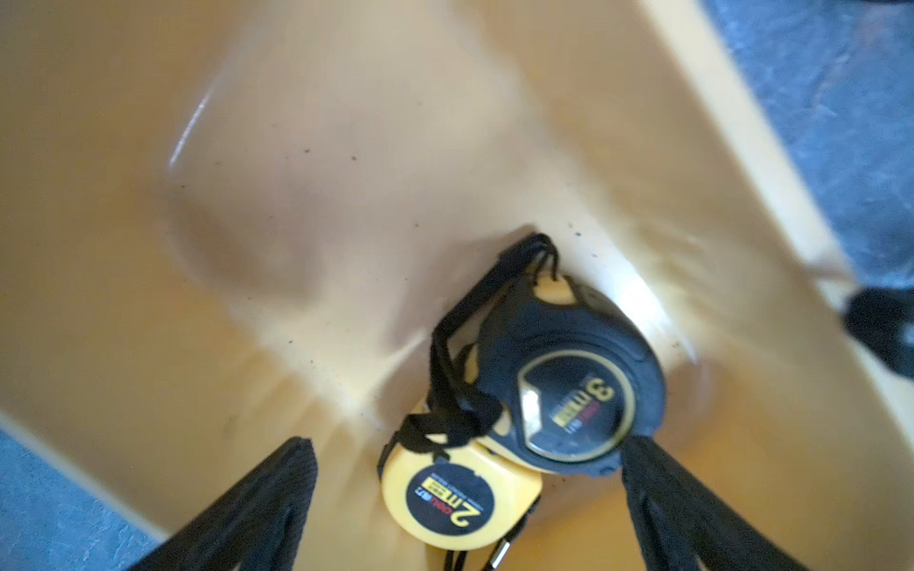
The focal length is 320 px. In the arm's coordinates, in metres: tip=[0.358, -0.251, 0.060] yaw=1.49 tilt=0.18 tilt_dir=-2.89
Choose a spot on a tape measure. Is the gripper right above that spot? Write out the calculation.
Tape measure: at (541, 395)
Spot straight below the gripper: (461, 431)
Gap right in the picture ≈ 0.025 m
Gap up in the picture ≈ 0.014 m
Picture right, in the arm's axes = (cos(yaw), sin(yaw)) = (cos(1.49), sin(1.49)) = (0.081, 0.997)
Picture up, in the arm's axes = (-sin(yaw), cos(yaw)) = (-0.997, 0.081)
Move = gap right · picture right + gap up · picture up = 0.025 · (0.081, 0.997) + 0.014 · (-0.997, 0.081) = (-0.012, 0.026) m
Goal = tip + move = (0.358, -0.251) + (-0.012, 0.026) = (0.346, -0.225) m
Length of the move = √((-0.012)² + 0.026²) = 0.029 m
Lined up (within 0.02 m)? 0.029 ≥ 0.02, so no
